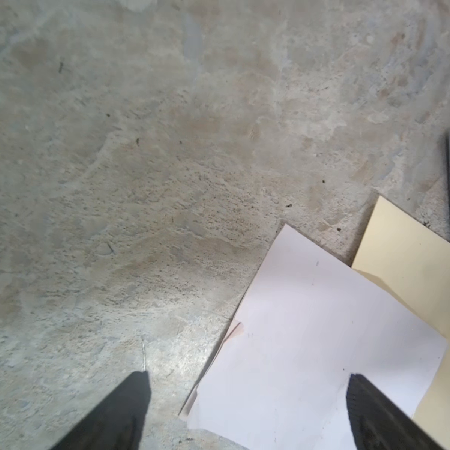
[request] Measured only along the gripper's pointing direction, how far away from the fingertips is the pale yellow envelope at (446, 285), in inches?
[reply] 4.0
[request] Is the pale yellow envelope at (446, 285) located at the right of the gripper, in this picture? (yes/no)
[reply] Yes
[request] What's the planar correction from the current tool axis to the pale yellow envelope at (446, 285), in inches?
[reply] right: 6.4 and down: 1.3
